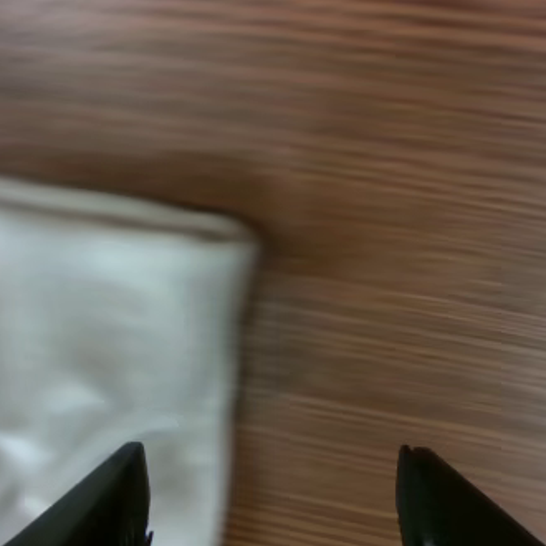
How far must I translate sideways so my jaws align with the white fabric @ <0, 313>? Left: 0.071m
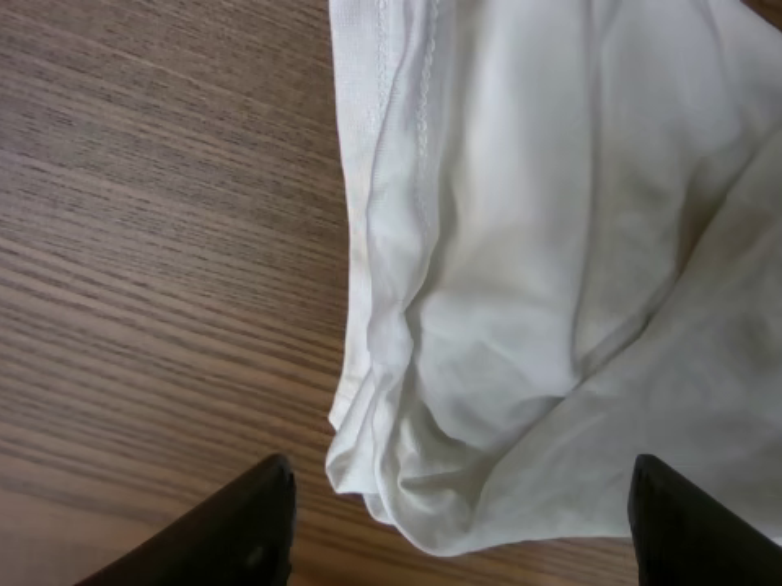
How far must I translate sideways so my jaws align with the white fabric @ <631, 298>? Right: 0.048m
